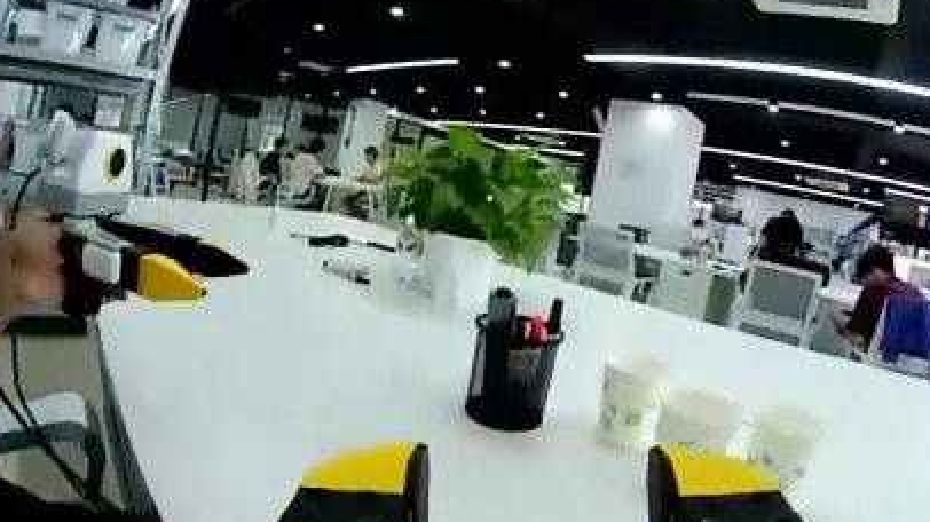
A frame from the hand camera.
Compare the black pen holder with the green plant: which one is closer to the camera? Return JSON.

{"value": "black pen holder"}

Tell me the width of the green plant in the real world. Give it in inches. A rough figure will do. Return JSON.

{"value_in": 7}

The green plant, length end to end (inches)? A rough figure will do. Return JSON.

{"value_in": 13}

